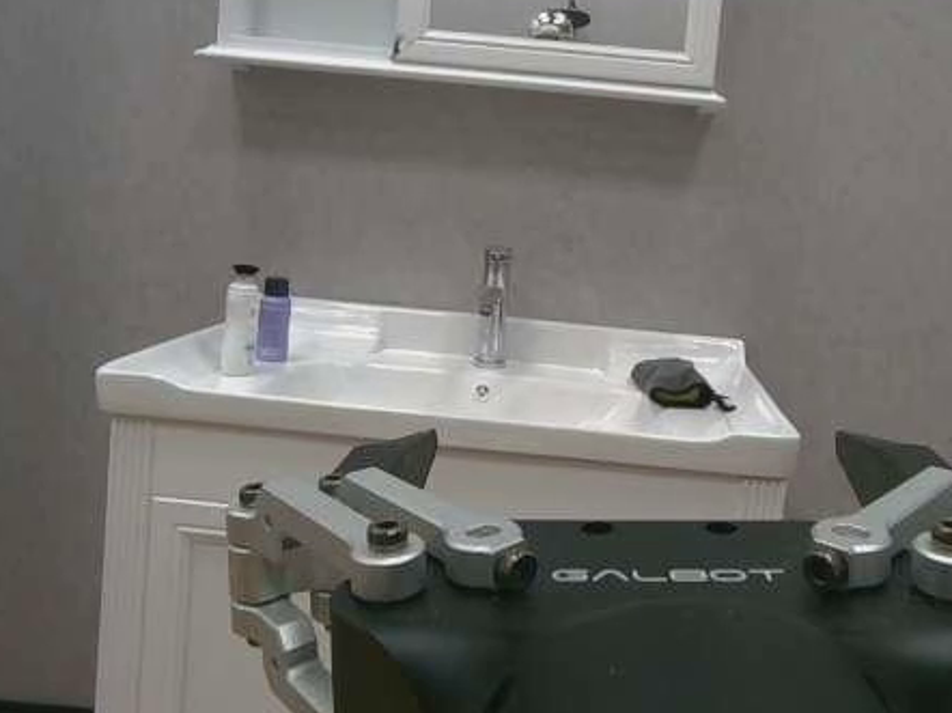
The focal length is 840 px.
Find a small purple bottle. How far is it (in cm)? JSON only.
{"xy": [274, 313], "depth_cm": 115.4}
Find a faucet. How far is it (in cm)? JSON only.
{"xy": [490, 356], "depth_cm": 126.0}
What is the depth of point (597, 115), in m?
1.297
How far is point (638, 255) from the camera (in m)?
1.314
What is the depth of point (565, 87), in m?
1.186
